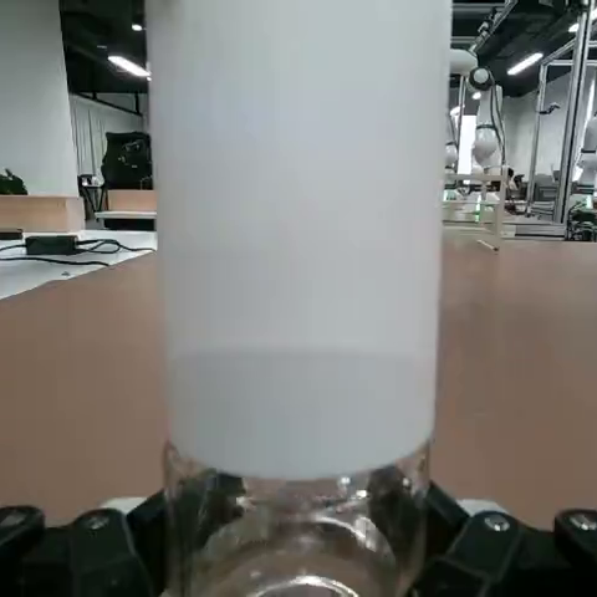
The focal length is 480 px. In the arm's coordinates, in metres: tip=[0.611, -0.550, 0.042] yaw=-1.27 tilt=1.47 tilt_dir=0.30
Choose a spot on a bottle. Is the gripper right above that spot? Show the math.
Bottle: at (301, 282)
Going straight down, the gripper lands at: (312, 574)
Error right in the image ≈ 0.002 m
Error up in the image ≈ -0.060 m (measured in the arm's xy plane; from this camera angle, the point appears above the landing spot)
Image right, in the arm's axes = (cos(yaw), sin(yaw)) = (cos(-1.27), sin(-1.27)) = (0.296, -0.955)
Image up, in the arm's axes = (-sin(yaw), cos(yaw)) = (0.955, 0.296)
Move = error right · image right + error up · image up = 0.002 · (0.296, -0.955) + (-0.060) · (0.955, 0.296) = (-0.057, -0.020) m
Goal = tip + move = (0.611, -0.550) + (-0.057, -0.020) = (0.554, -0.570) m
Distance to move = √((-0.057)² + (-0.020)²) = 0.060 m
Lined up (within 0.02 m)? 0.060 ≥ 0.02, so no
